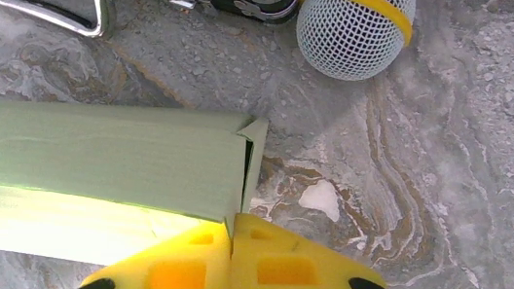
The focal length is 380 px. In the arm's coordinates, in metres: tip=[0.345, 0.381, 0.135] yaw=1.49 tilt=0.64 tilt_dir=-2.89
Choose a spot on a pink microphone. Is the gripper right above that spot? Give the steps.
Pink microphone: at (358, 16)
Going straight down, the gripper lands at: (281, 191)
Error right in the image ≈ 0.040 m
Error up in the image ≈ 0.074 m
Image right, in the arm's axes = (cos(yaw), sin(yaw)) = (cos(1.49), sin(1.49)) = (0.081, 0.997)
Image up, in the arm's axes = (-sin(yaw), cos(yaw)) = (-0.997, 0.081)
Move = error right × image right + error up × image up = 0.040 × (0.081, 0.997) + 0.074 × (-0.997, 0.081) = (-0.071, 0.046) m
Target = tip + move = (0.345, 0.381) + (-0.071, 0.046) = (0.274, 0.427) m
Length of the move = √((-0.071)² + 0.046²) = 0.085 m
Lined up (within 0.02 m)? 0.085 ≥ 0.02, so no
